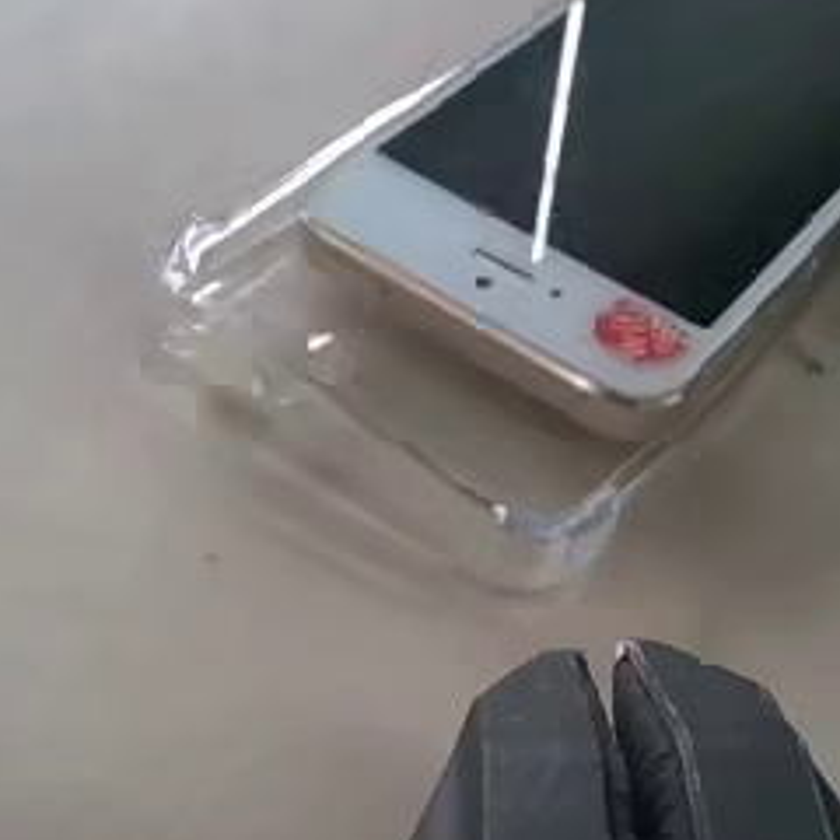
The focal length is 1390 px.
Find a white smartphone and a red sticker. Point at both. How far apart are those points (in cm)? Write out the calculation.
White smartphone: pixel (603, 204), depth ≈ 16.5 cm
Red sticker: pixel (642, 337), depth ≈ 15.2 cm
Offset in the image plane ≈ 1.9 cm
Depth offset = 16.5 − 15.2 = 1.3 cm
Straight-line distance = √(offset in the image plane² + depth offset²) = √(1.9² + 1.3²) = 2.3 cm
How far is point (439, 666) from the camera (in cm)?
13.2
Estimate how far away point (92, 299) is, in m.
0.15
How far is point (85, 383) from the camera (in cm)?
14.7
